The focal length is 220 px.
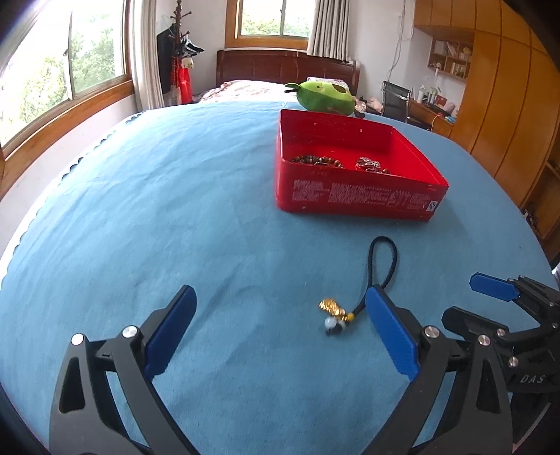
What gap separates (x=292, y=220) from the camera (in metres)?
0.257

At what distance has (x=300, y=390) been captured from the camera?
0.134 metres

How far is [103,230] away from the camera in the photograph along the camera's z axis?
0.221 meters

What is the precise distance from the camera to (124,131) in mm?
470

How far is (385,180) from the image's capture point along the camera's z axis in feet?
0.760

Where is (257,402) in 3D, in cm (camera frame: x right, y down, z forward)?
(-1.9, 13.2, 12.5)

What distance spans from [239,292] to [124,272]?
0.133 metres

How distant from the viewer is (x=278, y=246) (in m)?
0.229

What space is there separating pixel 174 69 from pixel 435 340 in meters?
2.556

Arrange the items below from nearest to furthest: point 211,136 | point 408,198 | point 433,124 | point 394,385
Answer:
point 394,385 → point 408,198 → point 211,136 → point 433,124

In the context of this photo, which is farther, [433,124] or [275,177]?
[433,124]

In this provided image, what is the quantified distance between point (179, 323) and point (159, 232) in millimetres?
176

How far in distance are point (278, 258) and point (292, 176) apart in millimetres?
89

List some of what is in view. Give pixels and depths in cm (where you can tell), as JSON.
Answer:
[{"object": "red tin box", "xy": [357, 200], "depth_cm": 25.4}, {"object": "bead bracelet", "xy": [317, 160]}, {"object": "green avocado plush", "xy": [324, 96], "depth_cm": 52.7}, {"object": "black cord charm", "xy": [385, 266]}, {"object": "blue cloth", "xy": [158, 210], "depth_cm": 25.2}]

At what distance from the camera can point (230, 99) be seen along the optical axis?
5.893 feet

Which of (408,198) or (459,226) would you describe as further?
(459,226)

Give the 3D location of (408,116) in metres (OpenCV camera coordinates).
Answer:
(1.432, -1.285, 1.860)

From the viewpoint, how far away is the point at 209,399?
4.79 inches
